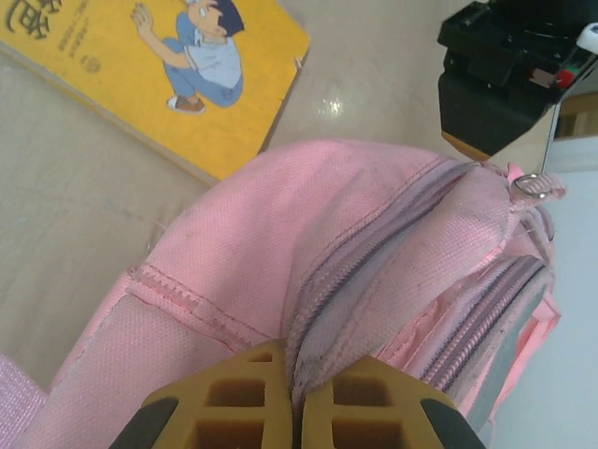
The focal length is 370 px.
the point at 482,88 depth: 0.21 m
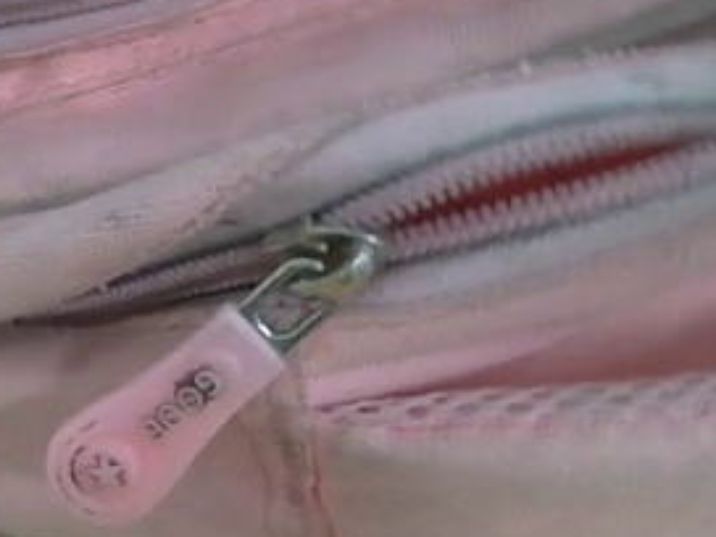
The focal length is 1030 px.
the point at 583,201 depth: 0.11 m
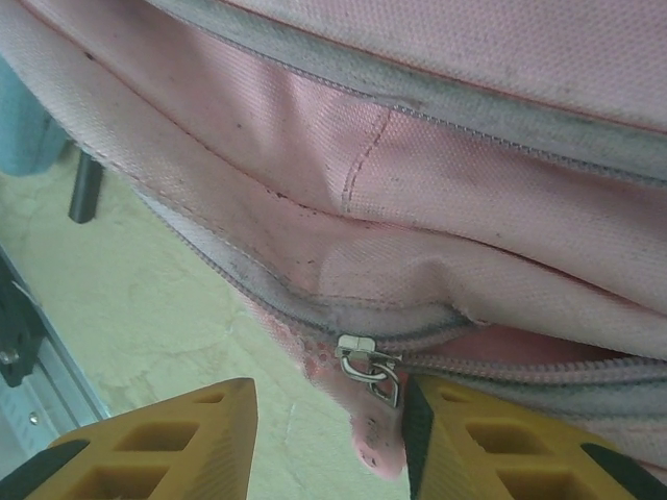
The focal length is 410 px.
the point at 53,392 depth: 0.29 m
